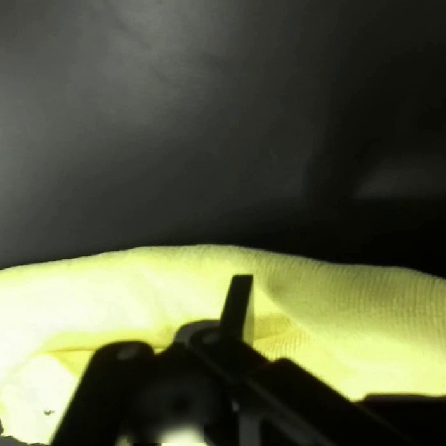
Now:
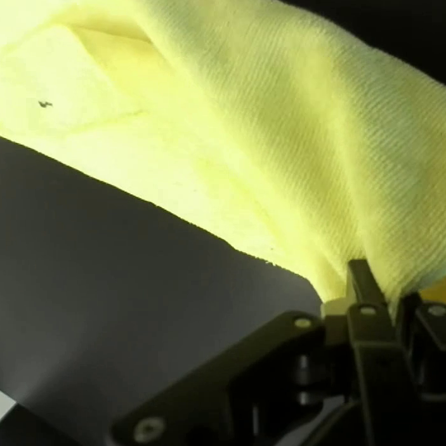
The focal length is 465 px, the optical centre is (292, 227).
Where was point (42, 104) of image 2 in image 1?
[47, 412]
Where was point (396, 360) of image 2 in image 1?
on the gripper
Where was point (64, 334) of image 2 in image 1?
out of view
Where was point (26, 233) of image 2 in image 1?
out of view
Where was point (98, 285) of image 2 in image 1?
out of view
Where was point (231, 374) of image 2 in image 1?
on the gripper
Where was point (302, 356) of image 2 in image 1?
on the gripper
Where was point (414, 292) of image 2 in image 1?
on the gripper
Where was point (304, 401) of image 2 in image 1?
on the gripper
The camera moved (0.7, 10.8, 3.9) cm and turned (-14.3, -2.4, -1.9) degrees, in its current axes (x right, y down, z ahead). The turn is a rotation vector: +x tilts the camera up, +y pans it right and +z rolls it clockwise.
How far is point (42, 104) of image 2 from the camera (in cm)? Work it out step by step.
Match in image 1: (47, 412)
Lens distortion: small
Without the rotation = (47, 412) rotated by (14.3, 2.4, 1.9) degrees = (82, 278)
Shift in y = 278 − 104 = 174 px
Pixels from centre = 278 − 227 = 51 px
Depth = (focal length × move down − pixels from centre × move ahead) / shift = (465 × 10.8 − 51 × 3.9) / 174 = (5022 − 198.9) / 174 = 4823.1 / 174 = 27.7 cm
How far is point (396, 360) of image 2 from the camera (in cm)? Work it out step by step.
Match in image 1: it moves with the camera, so can't triangulate
Depth by eye ≈ 9.8 cm
